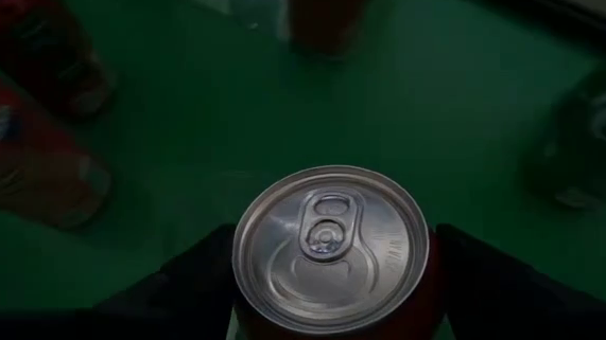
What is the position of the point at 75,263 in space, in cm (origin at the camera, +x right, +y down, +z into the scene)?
(-17.6, 7.2, 26.1)

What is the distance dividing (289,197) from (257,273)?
24mm

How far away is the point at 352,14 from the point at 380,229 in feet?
0.844

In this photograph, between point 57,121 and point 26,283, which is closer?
point 26,283

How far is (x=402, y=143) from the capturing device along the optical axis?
0.299 metres

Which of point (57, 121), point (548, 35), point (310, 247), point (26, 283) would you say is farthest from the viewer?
point (548, 35)

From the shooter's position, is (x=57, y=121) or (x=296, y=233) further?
(x=57, y=121)

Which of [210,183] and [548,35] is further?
[548,35]

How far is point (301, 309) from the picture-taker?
3.05 inches

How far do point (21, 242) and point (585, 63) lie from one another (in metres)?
0.523

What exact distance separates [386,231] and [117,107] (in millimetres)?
312

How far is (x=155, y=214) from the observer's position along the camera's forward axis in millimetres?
276

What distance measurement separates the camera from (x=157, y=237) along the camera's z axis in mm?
269

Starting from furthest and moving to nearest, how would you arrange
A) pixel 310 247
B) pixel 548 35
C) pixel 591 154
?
1. pixel 548 35
2. pixel 591 154
3. pixel 310 247

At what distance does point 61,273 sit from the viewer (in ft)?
0.845

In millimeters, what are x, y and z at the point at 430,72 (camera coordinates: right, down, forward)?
(121, -93, 331)

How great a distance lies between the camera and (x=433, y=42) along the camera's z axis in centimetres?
34.5

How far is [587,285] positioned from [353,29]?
10.79 inches

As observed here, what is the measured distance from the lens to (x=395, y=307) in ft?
0.245

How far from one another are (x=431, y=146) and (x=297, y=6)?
6.57 inches

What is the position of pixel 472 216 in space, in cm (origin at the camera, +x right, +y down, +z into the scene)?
(13.4, 3.7, 27.2)

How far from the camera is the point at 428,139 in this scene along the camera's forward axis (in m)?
0.301

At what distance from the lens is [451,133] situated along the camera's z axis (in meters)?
0.303
